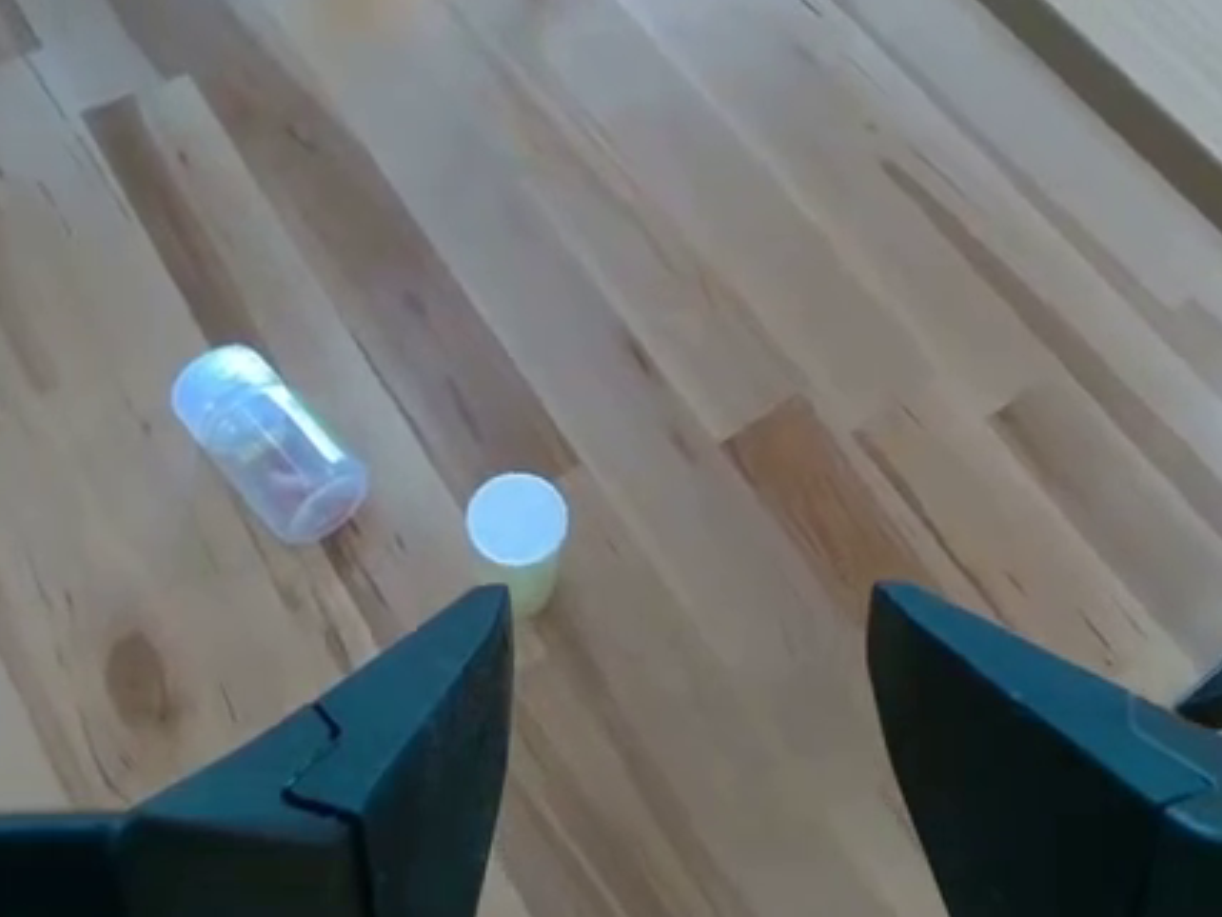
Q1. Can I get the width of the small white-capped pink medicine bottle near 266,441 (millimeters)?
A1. ~31 millimeters

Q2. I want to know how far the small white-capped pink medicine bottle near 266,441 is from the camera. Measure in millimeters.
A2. ~283 millimeters

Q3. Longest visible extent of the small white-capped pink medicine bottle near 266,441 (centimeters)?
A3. ~6.8 centimeters

